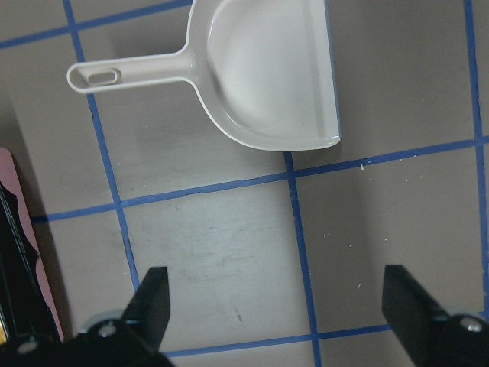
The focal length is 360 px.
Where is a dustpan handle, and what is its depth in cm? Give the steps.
Pixel: (92, 76)
Opposite edges: (67, 79), (194, 63)
Apparent size = √((194 - 67)² + (79 - 63)²) = 128 px
True size ≈ 14.2 cm
Depth = focal length × true size / apparent size = 360 × 14.2 / 128 = 39.9 cm
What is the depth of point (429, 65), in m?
0.433
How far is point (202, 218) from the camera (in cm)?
48.5
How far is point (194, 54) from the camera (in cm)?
43.2
